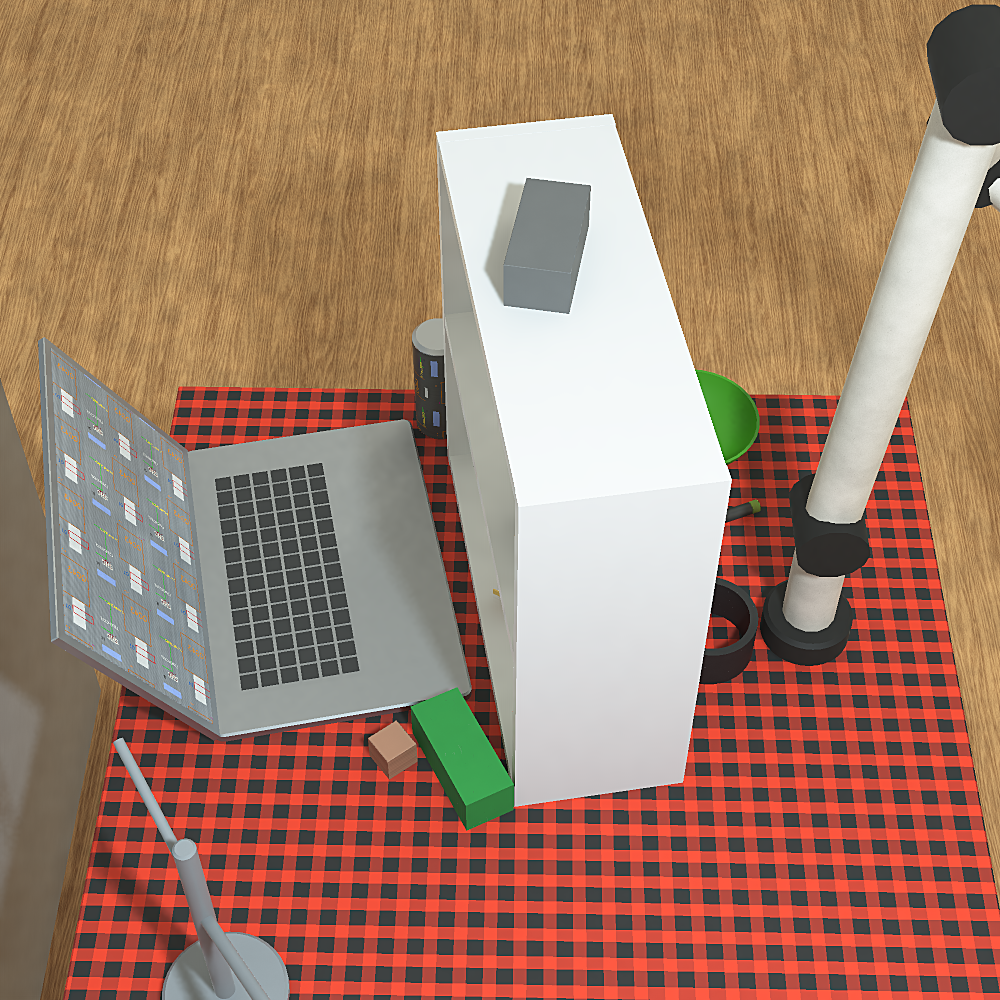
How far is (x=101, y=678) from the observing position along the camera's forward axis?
7.779 ft

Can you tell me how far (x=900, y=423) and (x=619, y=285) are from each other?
1.926 feet

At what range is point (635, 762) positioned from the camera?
4.969ft

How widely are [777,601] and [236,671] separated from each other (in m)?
0.517

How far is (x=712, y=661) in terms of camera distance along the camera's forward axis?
1.594m

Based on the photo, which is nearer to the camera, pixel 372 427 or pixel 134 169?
pixel 372 427

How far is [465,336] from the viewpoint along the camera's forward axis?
1610 mm

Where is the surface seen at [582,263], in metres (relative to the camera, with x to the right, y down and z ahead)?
(0.066, -0.189, 1.375)

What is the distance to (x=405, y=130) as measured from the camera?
3131mm

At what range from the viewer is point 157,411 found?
2.689 metres

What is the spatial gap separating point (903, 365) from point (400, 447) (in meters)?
0.619

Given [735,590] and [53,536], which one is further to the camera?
[735,590]

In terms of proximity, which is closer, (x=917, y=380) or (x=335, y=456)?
(x=335, y=456)

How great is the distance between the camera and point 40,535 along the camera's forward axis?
2049 millimetres

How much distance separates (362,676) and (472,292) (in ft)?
1.421

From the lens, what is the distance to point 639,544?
50.03 inches

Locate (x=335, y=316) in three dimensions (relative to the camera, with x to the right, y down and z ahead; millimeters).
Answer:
(-270, -301, 2824)
